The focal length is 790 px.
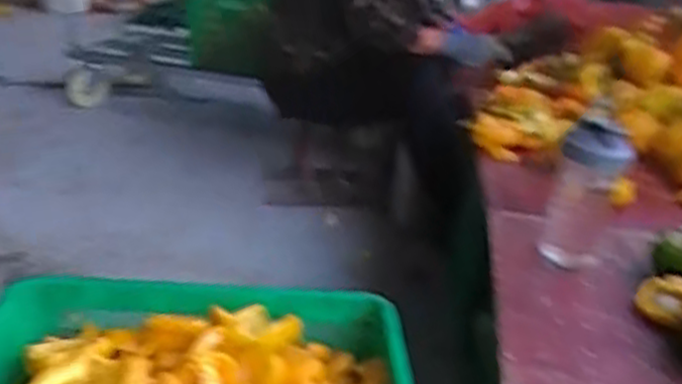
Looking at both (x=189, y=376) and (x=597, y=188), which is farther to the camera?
(x=597, y=188)

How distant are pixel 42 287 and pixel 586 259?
0.771 m

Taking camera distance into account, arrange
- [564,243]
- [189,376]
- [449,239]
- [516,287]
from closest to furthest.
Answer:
[189,376]
[516,287]
[564,243]
[449,239]

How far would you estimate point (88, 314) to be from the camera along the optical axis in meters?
1.082

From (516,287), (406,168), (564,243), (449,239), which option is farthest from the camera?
(406,168)

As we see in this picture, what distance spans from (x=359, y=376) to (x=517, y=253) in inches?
11.70

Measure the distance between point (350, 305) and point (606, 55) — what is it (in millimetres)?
1248

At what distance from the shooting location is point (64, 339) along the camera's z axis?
3.471ft

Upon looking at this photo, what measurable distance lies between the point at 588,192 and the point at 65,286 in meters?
0.748

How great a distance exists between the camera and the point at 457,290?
1.603m

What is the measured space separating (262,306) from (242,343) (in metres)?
0.158

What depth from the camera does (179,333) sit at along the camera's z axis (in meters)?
1.039

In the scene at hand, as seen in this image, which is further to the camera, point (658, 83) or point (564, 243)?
point (658, 83)

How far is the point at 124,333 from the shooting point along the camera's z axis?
3.460ft

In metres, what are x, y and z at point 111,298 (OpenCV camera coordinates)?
(-0.320, 0.149, 1.098)

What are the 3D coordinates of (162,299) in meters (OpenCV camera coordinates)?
(-0.254, 0.154, 1.125)

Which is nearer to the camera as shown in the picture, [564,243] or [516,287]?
[516,287]

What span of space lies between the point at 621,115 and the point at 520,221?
831mm

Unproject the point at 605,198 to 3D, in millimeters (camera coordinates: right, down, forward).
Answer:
(385, 9, 1150)

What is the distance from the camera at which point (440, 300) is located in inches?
63.76

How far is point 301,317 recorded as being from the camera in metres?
1.137

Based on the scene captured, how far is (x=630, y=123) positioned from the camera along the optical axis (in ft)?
6.104

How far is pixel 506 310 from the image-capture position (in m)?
0.946
